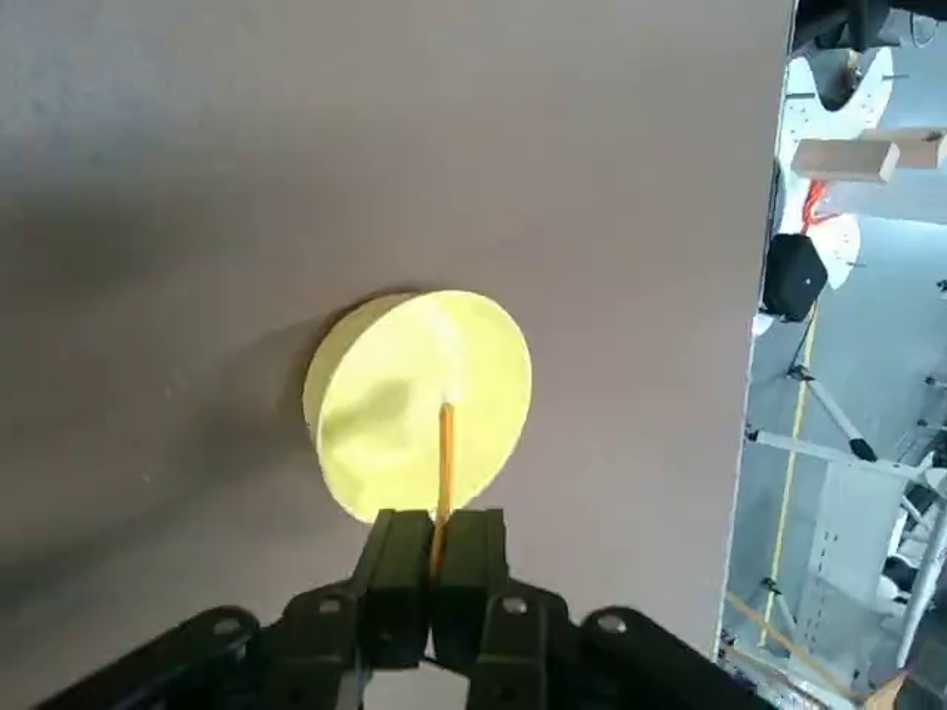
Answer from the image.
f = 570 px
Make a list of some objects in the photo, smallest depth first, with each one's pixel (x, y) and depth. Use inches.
- yellow bowl: [376, 386]; 11.4 in
- wooden block: [814, 159]; 68.6 in
- black box: [795, 277]; 70.6 in

